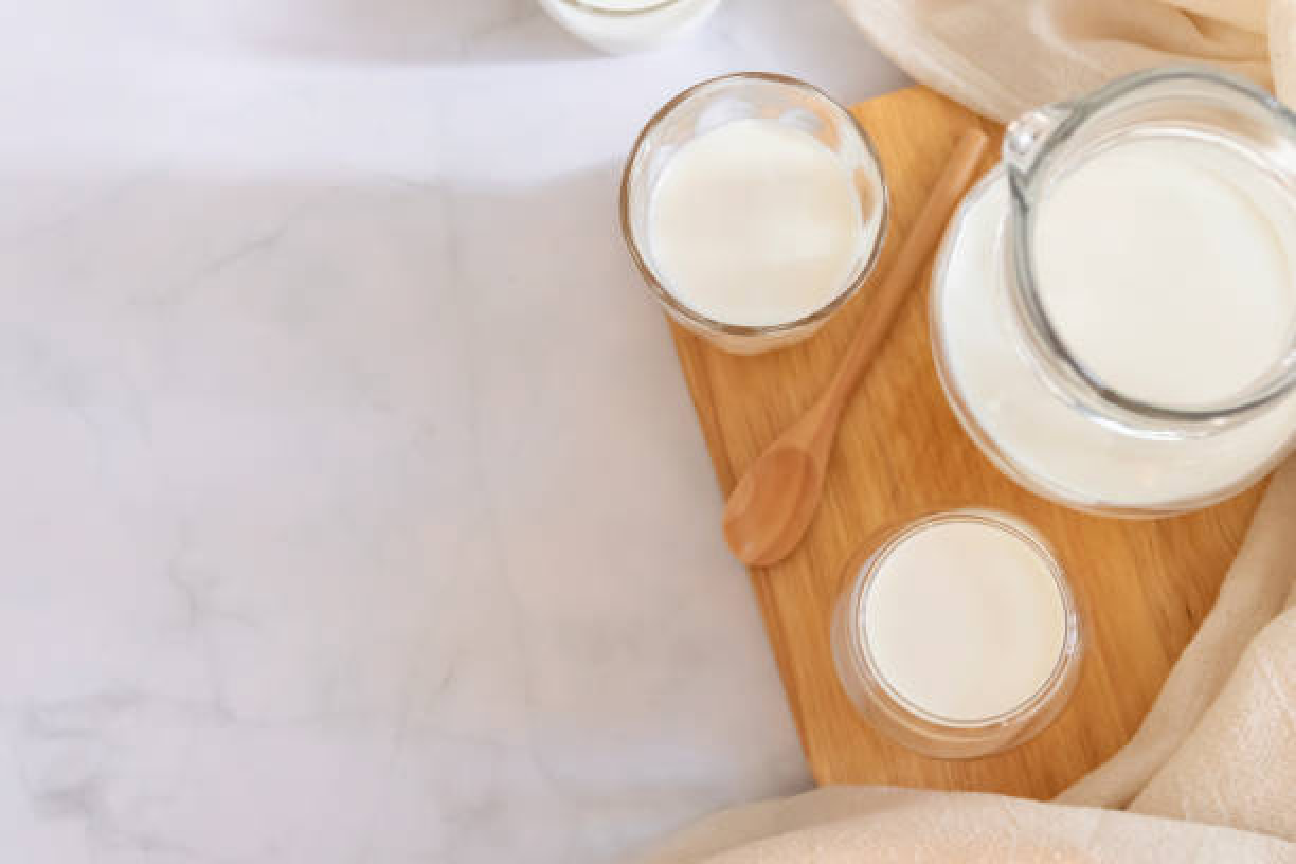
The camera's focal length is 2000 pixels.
For the log: distance between the spoon bowl at (774, 505) and the wooden spoon at (814, 435)? (in cm) Answer in JSON.
Answer:
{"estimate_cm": 2.5}
What's the grasp width for the spoon handle at (905, 272)? (in cm) Answer in JSON.
Answer:
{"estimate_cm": 0.8}
The spoon handle at (905, 272), length end to end? (in cm) Answer in JSON.
Answer:
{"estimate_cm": 10.0}
How wide is the glass of milk at (752, 210) where the fingers would close on it? (in cm) Answer in JSON.
Answer:
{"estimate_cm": 8.2}
From where this photo was taken, how far away is the spoon bowl at (774, 505)? (in cm) Answer in JSON.
Answer:
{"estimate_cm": 61.0}
I'm wondering whether the spoon bowl at (774, 505) is less wide than 4.9 cm. Answer in JSON.
Answer:
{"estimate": true}
What's the real length of the wooden spoon at (814, 435), longest dimension? (in cm) Answer in JSON.
Answer:
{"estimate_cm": 14.9}
